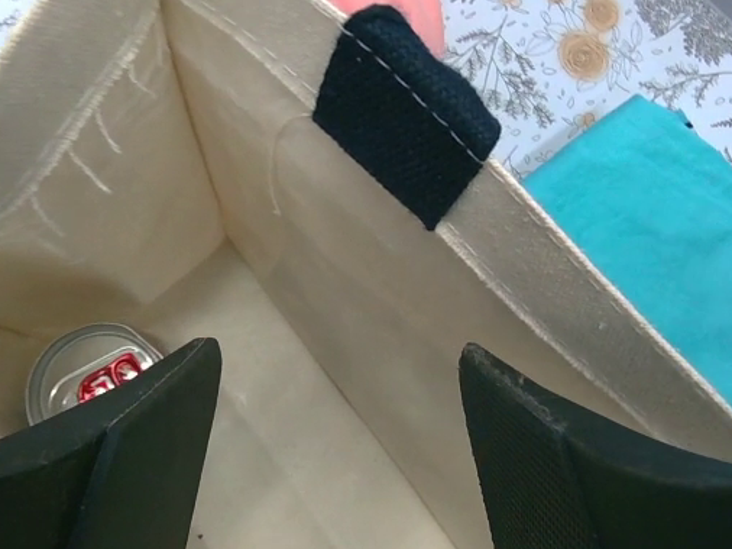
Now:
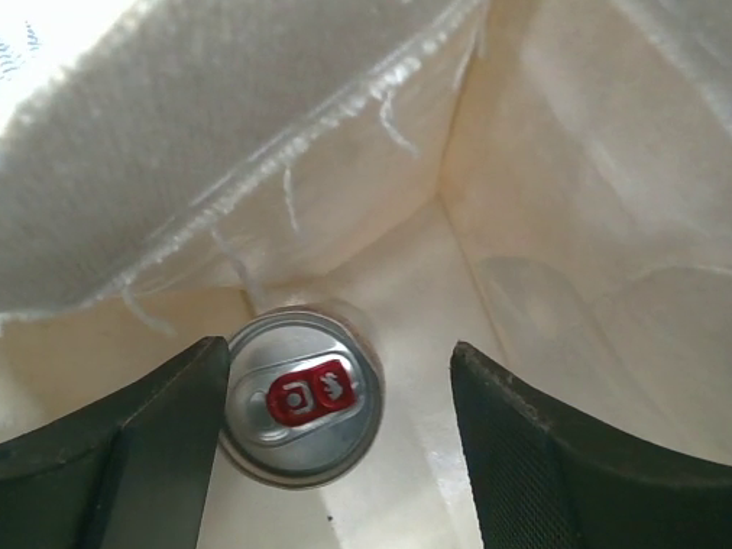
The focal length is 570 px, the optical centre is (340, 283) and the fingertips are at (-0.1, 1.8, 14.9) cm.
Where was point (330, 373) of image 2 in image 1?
[126, 365]
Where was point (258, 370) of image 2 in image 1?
[72, 374]
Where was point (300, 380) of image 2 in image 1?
[103, 376]
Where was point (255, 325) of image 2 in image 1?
[71, 335]
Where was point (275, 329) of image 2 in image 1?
[89, 339]
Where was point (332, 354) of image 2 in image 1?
[126, 350]
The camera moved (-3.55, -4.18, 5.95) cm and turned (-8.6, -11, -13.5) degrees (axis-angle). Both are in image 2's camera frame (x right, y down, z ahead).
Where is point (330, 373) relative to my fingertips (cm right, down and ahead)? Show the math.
Same point in image 1: (126, 365)
Lens distortion: small
With the camera's turn undone = (126, 365) rotated by (8.6, 11, 13.5) degrees = (241, 241)
Disparity in y = 241 - 373 = -132 px
Pixels from centre = 241 - 283 = -42 px
Depth = (focal length × move down - pixels from centre × move ahead) / disparity = (570 × (-4.18) - (-42) × 5.95) / (-132) = (-2382.6 - (-249.9)) / (-132) = -2132.7 / (-132) = 16.2 cm
Right of the camera = (x - centre x) × depth / focal length = (330 - 340) × 16.2 / 570 = -0.3 cm
Down from the camera = (y - centre y) × depth / focal length = (373 - 283) × 16.2 / 570 = 2.6 cm
Offset = (right, down, depth) - fingertips = (-0.3, 2.6, 16.2) - (-0.1, 1.8, 14.9) = (-0.2, 0.8, 1.3) cm
Would closing now pinch that exact spot? maybe
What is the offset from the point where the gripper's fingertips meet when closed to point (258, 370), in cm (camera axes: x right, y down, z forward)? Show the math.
Same point in image 1: (72, 374)
Lens distortion: small
With the camera's turn undone = (72, 374) rotated by (8.6, 11, 13.5) degrees = (193, 237)
Disparity in y = 237 - 370 = -133 px
Pixels from centre = 237 - 283 = -46 px
Depth = (focal length × move down - pixels from centre × move ahead) / disparity = (570 × (-4.18) - (-46) × 5.95) / (-133) = (-2382.6 - (-273.7)) / (-133) = -2108.9 / (-133) = 15.9 cm
Right of the camera = (x - centre x) × depth / focal length = (258 - 340) × 15.9 / 570 = -2.3 cm
Down from the camera = (y - centre y) × depth / focal length = (370 - 283) × 15.9 / 570 = 2.4 cm
Offset = (right, down, depth) - fingertips = (-2.3, 2.4, 15.9) - (-0.1, 1.8, 14.9) = (-2.2, 0.6, 1.0) cm
Would closing now pinch that exact spot? maybe
